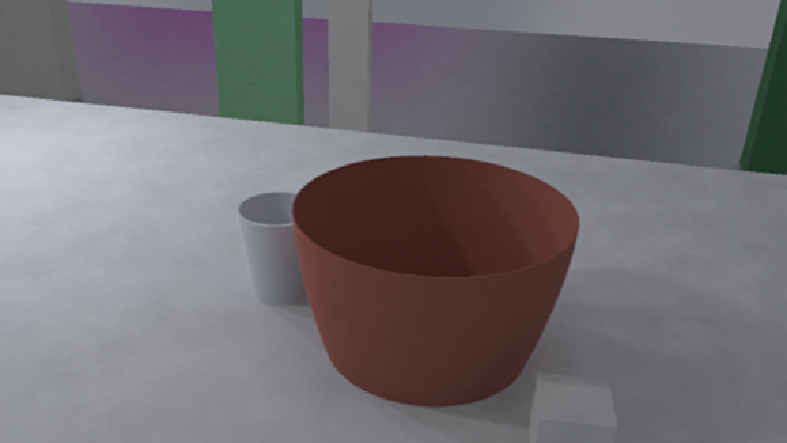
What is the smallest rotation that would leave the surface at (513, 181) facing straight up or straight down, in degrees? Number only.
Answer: 86
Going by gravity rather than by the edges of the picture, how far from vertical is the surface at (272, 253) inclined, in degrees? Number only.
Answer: 8
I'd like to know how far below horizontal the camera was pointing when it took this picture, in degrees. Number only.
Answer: 26
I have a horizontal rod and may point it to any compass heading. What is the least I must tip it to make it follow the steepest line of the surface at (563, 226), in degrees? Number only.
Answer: 84
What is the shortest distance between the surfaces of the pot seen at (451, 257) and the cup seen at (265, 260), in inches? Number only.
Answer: 0.4
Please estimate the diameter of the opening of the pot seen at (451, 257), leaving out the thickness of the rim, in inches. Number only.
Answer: 8.7
